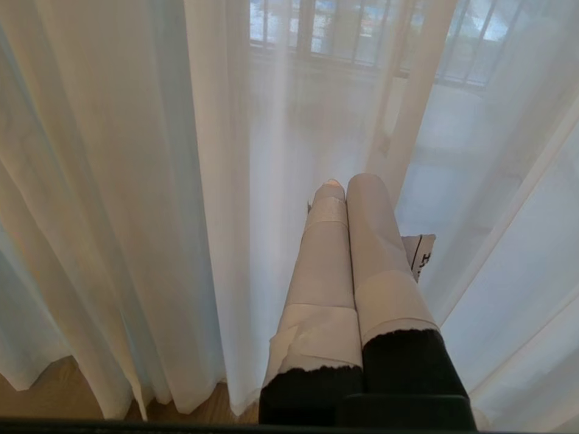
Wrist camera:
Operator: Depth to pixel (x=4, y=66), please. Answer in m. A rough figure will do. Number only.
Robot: 0.43
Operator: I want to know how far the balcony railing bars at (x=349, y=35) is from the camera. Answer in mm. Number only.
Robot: 403
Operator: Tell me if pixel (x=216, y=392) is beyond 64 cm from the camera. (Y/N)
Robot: Y
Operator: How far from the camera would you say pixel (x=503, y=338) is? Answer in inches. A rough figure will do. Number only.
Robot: 28
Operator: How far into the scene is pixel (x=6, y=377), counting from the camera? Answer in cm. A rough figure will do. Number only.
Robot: 103
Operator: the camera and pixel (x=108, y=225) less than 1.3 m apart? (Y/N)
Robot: Y
